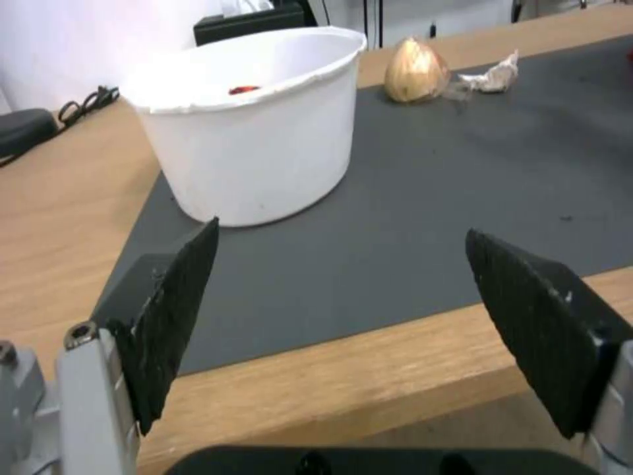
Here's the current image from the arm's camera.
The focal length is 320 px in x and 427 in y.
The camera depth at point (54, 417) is 72mm.
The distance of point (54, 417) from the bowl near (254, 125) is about 178mm.
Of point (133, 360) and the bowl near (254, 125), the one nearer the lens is point (133, 360).
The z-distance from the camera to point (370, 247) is 239mm.
